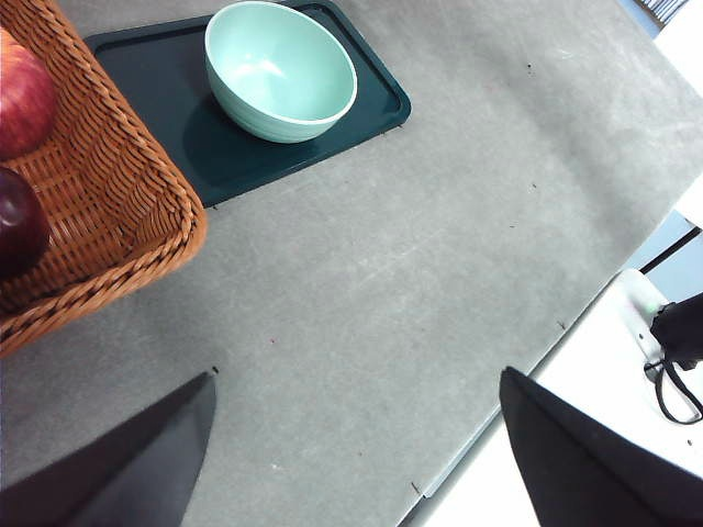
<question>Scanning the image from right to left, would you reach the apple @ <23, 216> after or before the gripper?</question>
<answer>after</answer>
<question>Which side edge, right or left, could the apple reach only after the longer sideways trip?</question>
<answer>right</answer>
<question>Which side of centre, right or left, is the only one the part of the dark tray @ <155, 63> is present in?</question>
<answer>left</answer>
